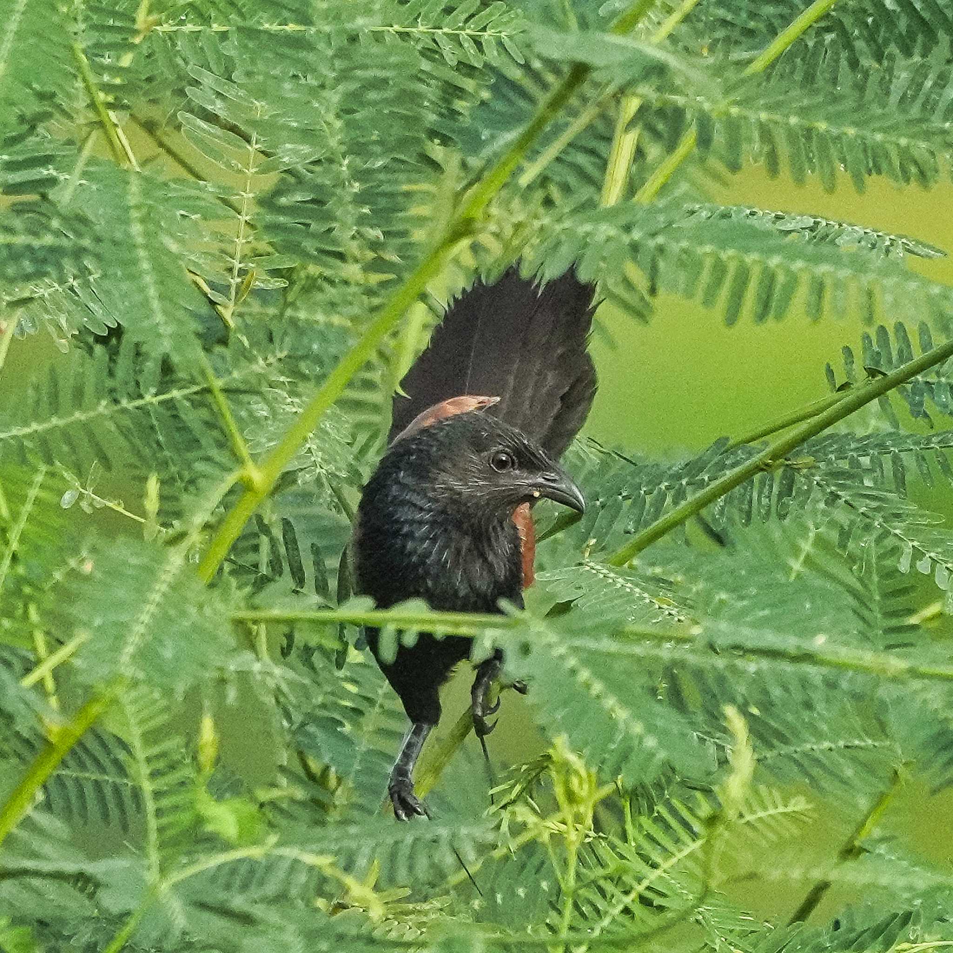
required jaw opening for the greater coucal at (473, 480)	6.8cm
